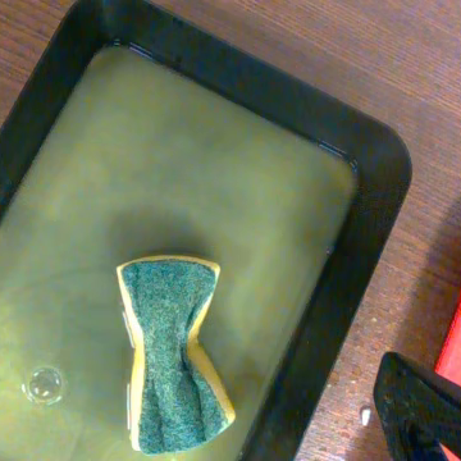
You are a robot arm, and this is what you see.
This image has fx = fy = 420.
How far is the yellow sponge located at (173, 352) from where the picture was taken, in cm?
20.0
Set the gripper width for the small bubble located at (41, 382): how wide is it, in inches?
0.7
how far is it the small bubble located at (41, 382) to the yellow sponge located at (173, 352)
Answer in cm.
7.6
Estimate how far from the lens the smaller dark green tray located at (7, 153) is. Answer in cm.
20.2
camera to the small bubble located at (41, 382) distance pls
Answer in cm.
21.9
